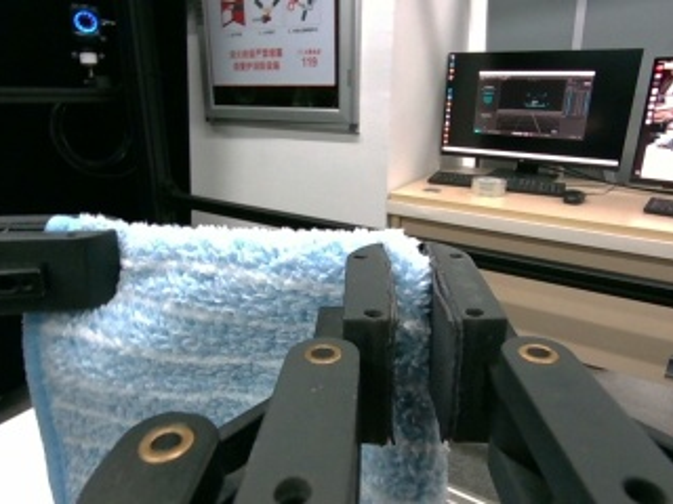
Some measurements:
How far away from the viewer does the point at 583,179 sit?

154.8 centimetres

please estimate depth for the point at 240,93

158.6 centimetres

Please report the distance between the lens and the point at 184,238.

14.4 centimetres

